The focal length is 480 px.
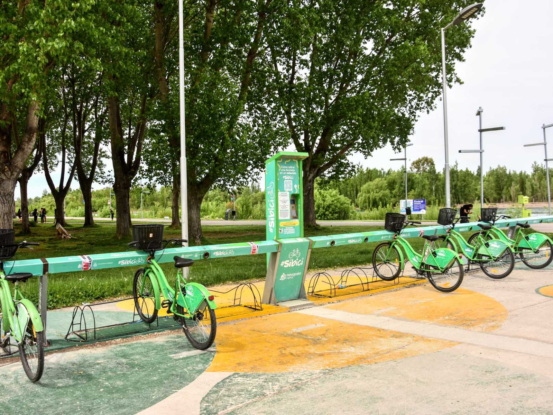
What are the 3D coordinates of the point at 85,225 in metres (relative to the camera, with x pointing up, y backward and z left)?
(-1.26, -33.68, 13.71)

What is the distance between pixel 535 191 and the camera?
6580cm

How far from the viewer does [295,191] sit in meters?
7.71

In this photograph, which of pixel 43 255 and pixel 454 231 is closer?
pixel 454 231

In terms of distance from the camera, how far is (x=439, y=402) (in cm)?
375

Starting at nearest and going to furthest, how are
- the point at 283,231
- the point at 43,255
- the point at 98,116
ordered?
the point at 283,231 < the point at 43,255 < the point at 98,116

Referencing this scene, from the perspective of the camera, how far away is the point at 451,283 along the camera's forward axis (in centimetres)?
841

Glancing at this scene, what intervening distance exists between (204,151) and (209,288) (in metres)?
8.52

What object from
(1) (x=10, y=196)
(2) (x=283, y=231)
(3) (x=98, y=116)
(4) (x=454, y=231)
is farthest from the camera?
(3) (x=98, y=116)

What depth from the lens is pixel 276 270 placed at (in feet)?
23.9

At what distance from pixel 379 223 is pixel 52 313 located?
2916 cm

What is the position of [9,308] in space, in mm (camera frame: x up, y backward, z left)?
(-983, -4555, 2600)

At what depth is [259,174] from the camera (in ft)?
70.1

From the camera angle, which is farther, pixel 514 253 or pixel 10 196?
pixel 10 196

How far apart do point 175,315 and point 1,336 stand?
194cm

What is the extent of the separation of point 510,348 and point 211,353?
320cm

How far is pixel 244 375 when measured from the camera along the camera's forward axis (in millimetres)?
4454

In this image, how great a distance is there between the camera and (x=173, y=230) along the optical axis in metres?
27.5

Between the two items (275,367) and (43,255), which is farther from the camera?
(43,255)

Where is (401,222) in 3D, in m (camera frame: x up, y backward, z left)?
(-0.29, -9.14, -2.39)

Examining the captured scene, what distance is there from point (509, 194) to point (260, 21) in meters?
59.7

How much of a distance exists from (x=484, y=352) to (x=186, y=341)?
10.8 ft

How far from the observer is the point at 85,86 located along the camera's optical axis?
22.5 metres
